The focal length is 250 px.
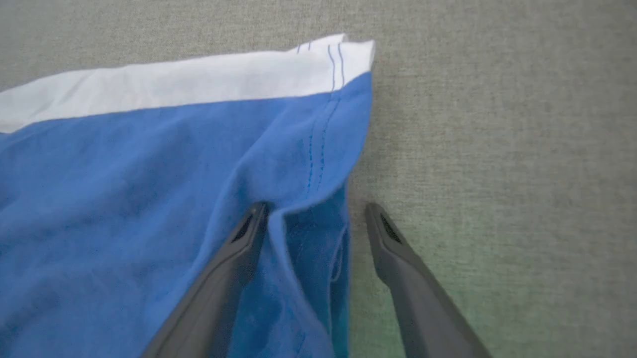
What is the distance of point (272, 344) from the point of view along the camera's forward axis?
91 mm

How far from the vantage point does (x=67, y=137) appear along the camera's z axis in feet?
0.392

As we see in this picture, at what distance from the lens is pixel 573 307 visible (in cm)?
7.9

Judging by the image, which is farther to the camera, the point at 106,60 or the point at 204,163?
the point at 106,60

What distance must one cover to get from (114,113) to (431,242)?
15.6 centimetres

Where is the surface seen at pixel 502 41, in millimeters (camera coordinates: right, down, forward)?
(81, -60, 104)

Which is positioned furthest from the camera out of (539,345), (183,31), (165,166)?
(183,31)

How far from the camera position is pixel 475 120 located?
0.098 m

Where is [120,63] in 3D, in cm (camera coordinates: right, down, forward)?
(-12.2, -7.1, 14.5)

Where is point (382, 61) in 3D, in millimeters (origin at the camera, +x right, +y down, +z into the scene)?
(29, -54, 111)

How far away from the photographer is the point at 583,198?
0.085m

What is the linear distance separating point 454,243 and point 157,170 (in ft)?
0.411

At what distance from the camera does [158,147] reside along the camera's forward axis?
0.352 ft

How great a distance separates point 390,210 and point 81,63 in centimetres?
21.5

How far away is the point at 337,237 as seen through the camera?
0.091 m

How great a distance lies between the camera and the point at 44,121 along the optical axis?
0.409 feet

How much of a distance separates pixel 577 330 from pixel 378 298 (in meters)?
0.067

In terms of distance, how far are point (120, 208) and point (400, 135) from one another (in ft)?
0.415

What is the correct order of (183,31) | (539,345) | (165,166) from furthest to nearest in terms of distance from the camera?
(183,31)
(165,166)
(539,345)

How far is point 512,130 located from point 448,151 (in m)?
0.026

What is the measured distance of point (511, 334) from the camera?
8.1cm

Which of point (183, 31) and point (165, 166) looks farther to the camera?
point (183, 31)

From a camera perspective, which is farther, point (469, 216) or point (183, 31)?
point (183, 31)
